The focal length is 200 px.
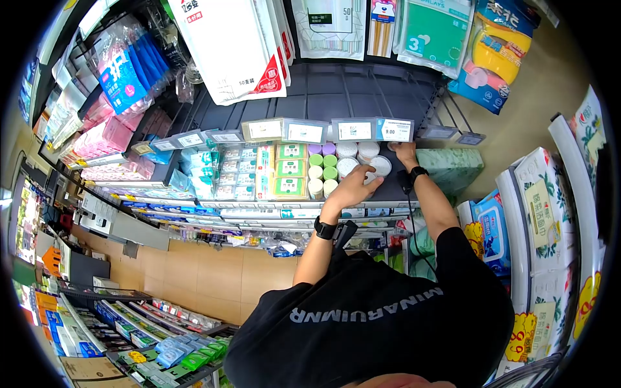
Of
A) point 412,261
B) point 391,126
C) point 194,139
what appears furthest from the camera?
point 412,261

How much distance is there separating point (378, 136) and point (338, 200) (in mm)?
159

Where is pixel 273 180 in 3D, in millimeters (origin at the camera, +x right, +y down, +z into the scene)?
(-117, -45, 699)

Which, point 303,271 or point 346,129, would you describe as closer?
point 346,129

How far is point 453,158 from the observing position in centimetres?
66.7

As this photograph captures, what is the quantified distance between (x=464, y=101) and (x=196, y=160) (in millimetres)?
1007

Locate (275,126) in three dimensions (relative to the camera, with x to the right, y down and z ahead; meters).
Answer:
(-0.056, -0.120, 0.342)

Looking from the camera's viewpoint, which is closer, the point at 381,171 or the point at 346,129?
the point at 346,129

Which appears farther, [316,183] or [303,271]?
[316,183]

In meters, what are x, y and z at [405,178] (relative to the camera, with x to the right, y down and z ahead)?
(0.293, -0.046, 0.545)

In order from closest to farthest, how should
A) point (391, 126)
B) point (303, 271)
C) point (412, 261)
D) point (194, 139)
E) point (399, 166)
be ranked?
point (391, 126), point (194, 139), point (303, 271), point (399, 166), point (412, 261)

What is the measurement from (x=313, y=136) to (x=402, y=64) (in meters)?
0.34

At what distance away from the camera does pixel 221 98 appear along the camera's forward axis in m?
0.31

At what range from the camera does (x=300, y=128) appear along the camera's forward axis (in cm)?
34.3

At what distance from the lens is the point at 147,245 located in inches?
73.59

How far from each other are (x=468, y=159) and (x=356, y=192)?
0.64 metres

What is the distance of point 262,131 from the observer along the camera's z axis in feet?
1.15

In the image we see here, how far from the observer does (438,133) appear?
1.086 ft

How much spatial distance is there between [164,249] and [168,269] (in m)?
0.23

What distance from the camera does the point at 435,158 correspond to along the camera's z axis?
686 mm

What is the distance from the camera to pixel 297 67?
44.4 cm

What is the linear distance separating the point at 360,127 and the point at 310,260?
0.31m

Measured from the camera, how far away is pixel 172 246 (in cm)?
171.1
